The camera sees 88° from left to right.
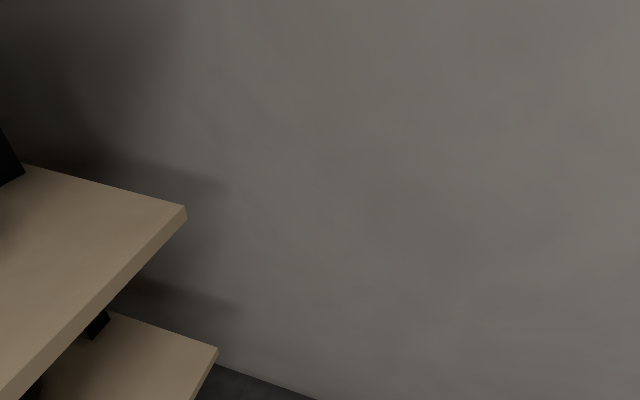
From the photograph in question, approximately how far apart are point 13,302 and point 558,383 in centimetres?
107.1

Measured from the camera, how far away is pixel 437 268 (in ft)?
2.28

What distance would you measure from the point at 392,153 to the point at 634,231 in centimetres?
40.2

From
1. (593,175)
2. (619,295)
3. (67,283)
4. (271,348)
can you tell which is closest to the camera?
(67,283)

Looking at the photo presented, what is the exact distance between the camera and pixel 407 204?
2.036 ft

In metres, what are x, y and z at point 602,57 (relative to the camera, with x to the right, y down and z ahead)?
(0.351, -0.177, 0.410)

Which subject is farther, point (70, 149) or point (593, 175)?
point (70, 149)

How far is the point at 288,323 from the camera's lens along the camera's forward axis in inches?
39.10

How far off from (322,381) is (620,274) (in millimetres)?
925

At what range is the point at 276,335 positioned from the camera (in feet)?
3.47

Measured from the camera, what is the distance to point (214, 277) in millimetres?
959

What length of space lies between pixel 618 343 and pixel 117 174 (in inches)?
46.00

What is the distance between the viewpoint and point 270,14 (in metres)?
0.49

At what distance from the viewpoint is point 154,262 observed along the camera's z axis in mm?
1005

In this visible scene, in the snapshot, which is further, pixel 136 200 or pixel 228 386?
pixel 228 386

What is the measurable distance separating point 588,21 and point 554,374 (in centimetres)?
77.8

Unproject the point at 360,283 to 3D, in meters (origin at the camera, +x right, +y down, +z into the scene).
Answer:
(0.097, 0.200, 0.792)

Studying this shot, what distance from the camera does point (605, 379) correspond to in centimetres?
74.7

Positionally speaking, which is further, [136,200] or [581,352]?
[581,352]

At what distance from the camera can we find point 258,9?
1.614 ft

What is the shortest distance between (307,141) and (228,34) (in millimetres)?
213

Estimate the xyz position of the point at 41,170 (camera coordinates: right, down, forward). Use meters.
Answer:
(-0.479, -0.051, 0.569)

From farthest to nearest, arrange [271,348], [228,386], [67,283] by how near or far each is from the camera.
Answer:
[228,386] > [271,348] > [67,283]
